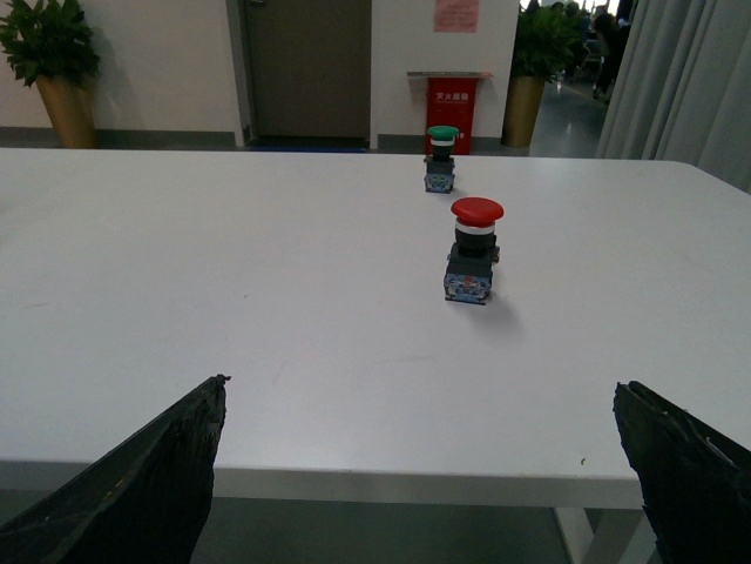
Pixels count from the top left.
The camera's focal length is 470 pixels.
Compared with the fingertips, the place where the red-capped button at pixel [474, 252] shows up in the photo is higher.
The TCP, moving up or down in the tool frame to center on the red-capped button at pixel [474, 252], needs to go 8.0 cm down.
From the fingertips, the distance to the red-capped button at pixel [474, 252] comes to 25.8 cm.
